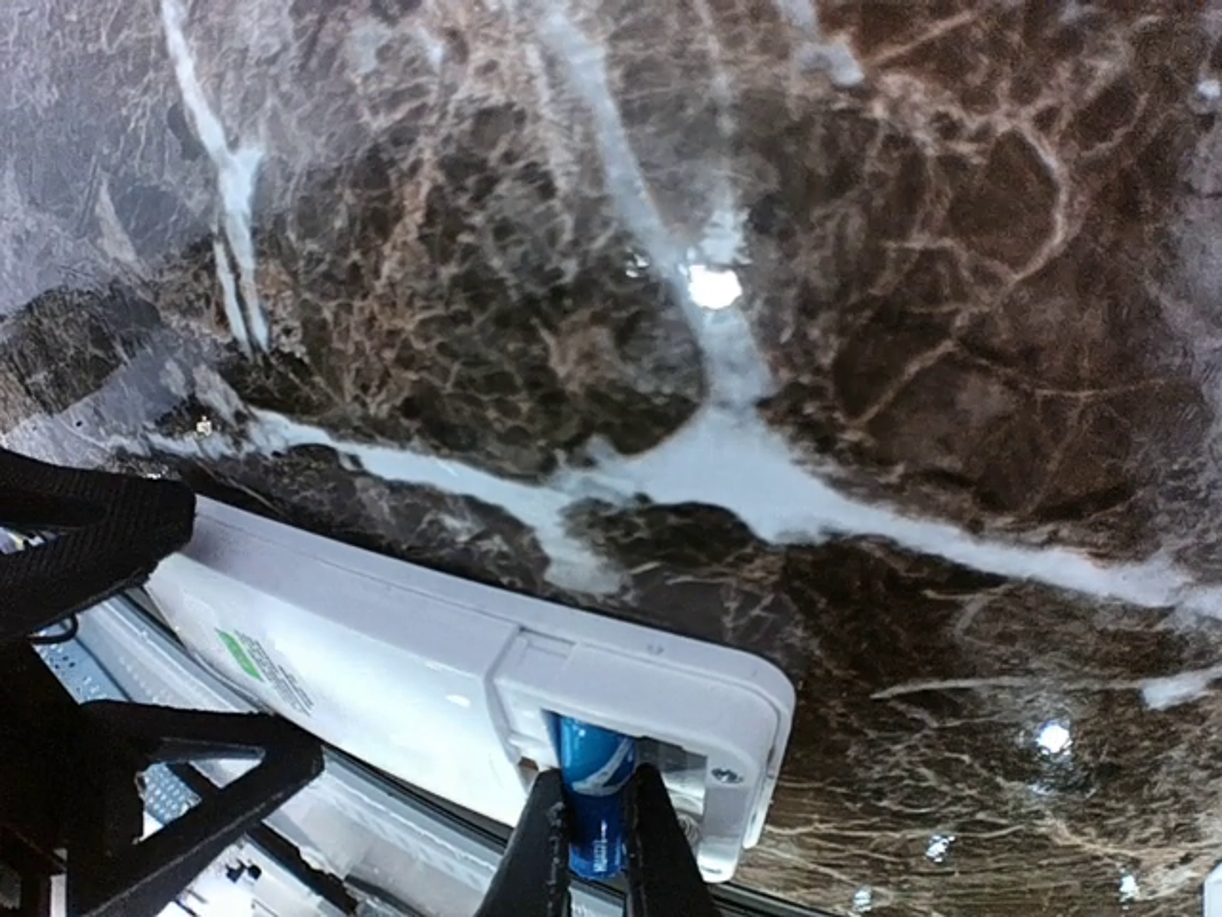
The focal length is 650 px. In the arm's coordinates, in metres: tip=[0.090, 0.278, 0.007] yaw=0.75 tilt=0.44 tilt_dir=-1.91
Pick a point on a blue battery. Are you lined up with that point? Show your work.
Blue battery: at (596, 755)
Where the gripper would land: (595, 791)
Error right in the image ~ 0.001 m
Error up in the image ~ 0.021 m
Image right, in the arm's axes = (cos(yaw), sin(yaw)) = (cos(0.75), sin(0.75)) = (0.732, 0.682)
Image up, in the arm's axes = (-sin(yaw), cos(yaw)) = (-0.682, 0.732)
Move = error right * image right + error up * image up = 0.001 * (0.732, 0.682) + 0.021 * (-0.682, 0.732) = (-0.014, 0.016) m
New position = tip + move = (0.090, 0.278) + (-0.014, 0.016) = (0.076, 0.294) m
Length of the move = sqrt((-0.014)**2 + 0.016**2) = 0.021 m
Lined up (within 0.02 m)? 0.021 >= 0.02, so no
